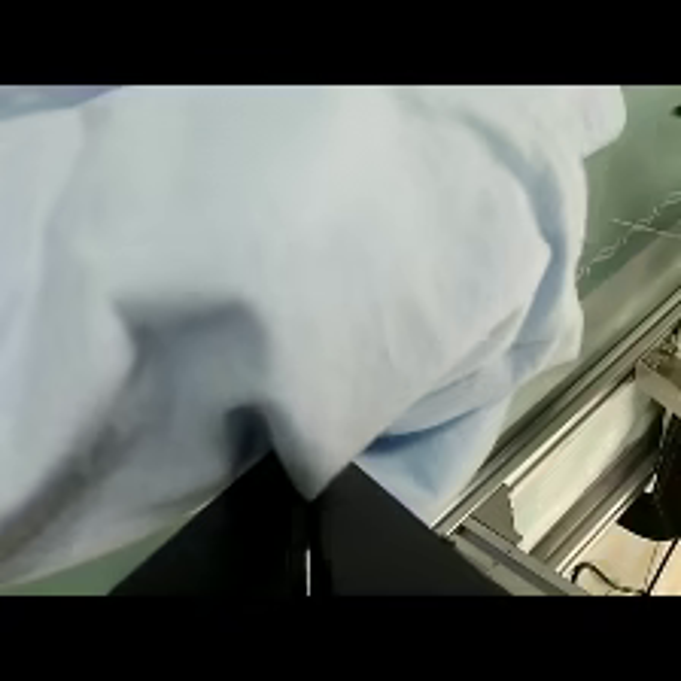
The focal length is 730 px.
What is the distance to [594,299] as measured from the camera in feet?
1.309

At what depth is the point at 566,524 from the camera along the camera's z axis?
1.627 feet

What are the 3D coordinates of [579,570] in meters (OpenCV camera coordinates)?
(0.195, 0.163, 0.545)

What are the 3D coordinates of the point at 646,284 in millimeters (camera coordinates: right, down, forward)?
(195, -41, 434)

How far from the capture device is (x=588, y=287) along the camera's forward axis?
389mm

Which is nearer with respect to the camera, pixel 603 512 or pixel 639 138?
pixel 639 138

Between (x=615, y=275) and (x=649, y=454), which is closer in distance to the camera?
(x=615, y=275)

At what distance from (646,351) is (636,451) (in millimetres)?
97

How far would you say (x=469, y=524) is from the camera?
38.7cm

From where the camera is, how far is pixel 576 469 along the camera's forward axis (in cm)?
46.9

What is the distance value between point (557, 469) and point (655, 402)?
0.117 m

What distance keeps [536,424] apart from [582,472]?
3.67 inches

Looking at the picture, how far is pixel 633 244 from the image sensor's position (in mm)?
404

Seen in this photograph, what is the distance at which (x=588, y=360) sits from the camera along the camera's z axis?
1.383 feet

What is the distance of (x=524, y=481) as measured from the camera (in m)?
0.427

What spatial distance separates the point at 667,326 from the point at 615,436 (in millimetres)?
79

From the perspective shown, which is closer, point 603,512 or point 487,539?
point 487,539

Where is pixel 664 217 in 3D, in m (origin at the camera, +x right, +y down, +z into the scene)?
(0.197, -0.077, 0.415)

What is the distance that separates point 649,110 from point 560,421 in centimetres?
17.4

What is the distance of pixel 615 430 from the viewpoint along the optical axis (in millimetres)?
486

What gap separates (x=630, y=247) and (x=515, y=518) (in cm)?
17.0
